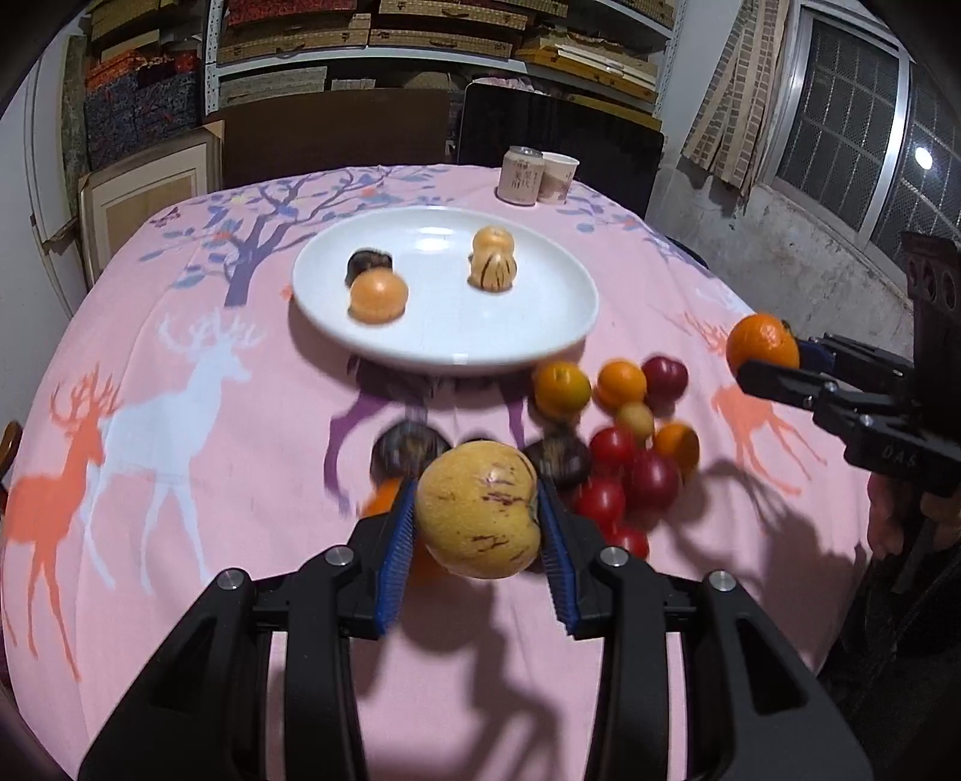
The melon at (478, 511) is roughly 35 millimetres across.
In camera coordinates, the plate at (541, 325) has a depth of 300 millimetres.
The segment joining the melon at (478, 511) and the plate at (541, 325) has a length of 233 millimetres.
